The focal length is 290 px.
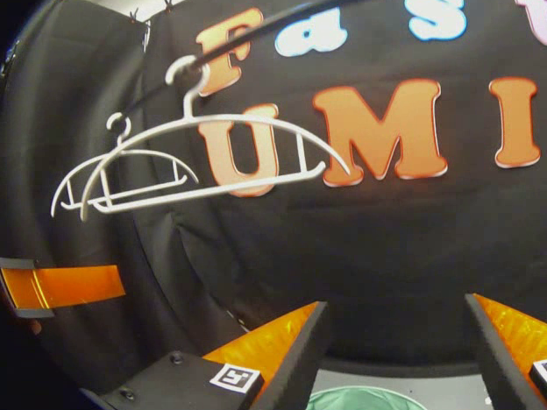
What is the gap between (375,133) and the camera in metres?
0.722

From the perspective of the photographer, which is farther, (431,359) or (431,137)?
(431,359)

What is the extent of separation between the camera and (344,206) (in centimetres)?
82.8

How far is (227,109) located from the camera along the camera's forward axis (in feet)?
2.872

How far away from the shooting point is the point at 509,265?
0.665 metres

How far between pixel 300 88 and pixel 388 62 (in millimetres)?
273

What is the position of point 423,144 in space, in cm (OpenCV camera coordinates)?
(40.4, -19.2, 67.9)

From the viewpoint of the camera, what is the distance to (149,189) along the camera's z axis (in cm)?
93.7

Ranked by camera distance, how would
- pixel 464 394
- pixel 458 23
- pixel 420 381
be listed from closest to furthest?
pixel 458 23
pixel 464 394
pixel 420 381

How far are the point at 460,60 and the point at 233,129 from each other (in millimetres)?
727

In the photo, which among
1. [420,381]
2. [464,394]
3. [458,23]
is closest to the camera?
[458,23]

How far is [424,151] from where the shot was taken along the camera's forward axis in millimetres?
684

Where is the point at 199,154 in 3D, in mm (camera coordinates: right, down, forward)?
(-270, -186, 963)

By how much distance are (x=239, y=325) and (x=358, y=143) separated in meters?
1.056

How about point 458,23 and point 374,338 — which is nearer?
point 458,23

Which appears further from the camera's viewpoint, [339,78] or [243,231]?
[243,231]

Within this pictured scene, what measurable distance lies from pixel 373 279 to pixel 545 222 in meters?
0.619

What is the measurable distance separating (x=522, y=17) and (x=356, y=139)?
0.715 m

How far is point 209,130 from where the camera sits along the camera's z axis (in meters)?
0.915

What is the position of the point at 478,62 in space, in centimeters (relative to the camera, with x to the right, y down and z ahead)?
(53.1, -46.5, 54.3)

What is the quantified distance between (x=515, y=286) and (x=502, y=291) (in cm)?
5.3

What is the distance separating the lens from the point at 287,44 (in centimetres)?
75.7

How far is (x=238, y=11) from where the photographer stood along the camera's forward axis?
2.556ft
